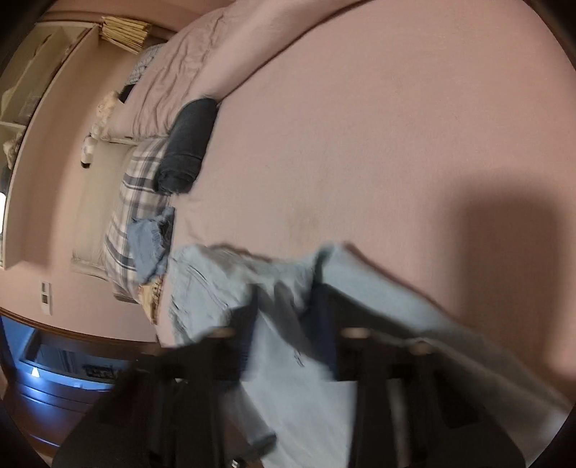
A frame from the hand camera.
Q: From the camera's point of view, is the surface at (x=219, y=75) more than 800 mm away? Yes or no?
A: No.
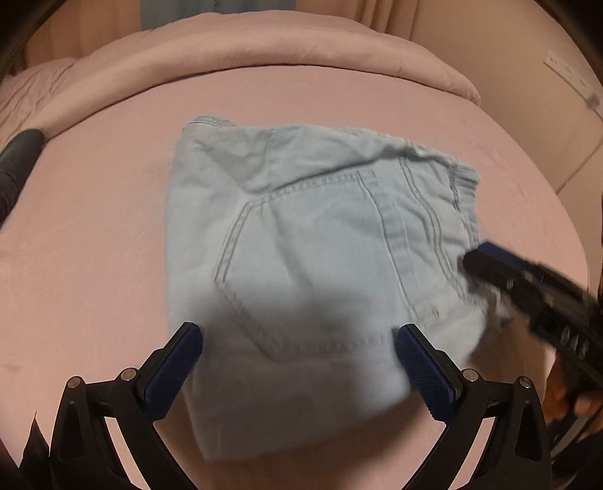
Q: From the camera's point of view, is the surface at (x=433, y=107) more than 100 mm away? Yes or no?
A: Yes.
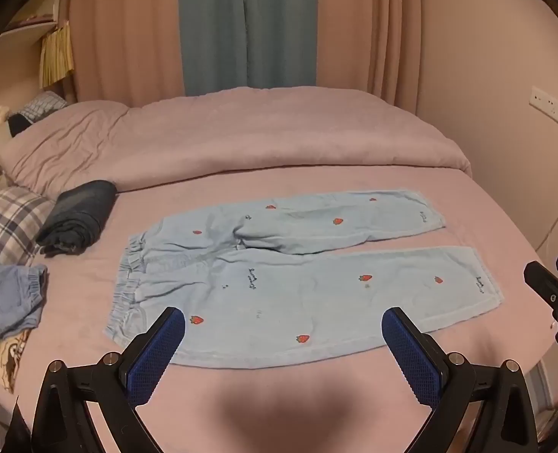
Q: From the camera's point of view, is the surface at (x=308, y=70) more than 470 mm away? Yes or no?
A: Yes.
